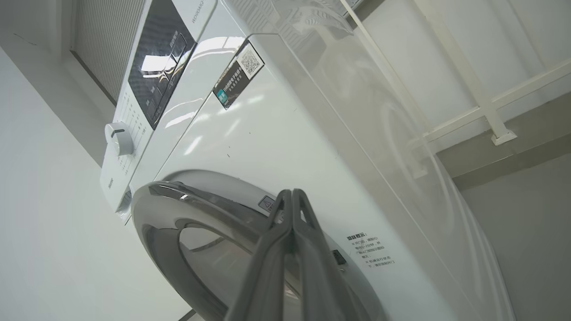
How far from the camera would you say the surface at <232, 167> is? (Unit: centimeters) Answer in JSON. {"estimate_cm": 24.2}
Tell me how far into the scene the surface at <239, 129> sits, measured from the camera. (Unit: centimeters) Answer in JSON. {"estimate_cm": 21.1}
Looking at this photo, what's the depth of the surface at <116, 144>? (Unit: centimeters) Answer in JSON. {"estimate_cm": 33.5}
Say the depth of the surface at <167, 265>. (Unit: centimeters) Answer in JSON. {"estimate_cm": 42.7}
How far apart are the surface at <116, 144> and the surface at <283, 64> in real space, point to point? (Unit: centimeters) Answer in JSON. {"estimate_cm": 31.0}
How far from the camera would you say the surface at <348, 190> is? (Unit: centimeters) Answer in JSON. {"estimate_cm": 18.4}
